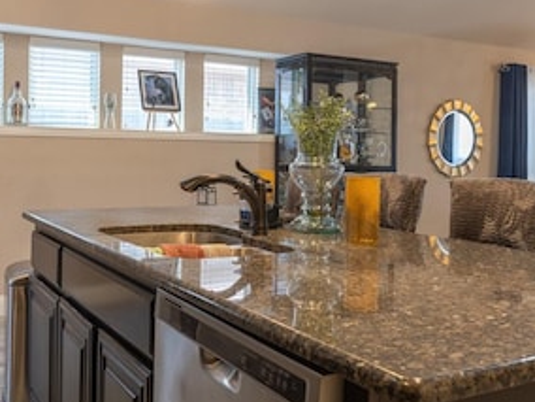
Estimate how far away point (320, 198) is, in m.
2.190
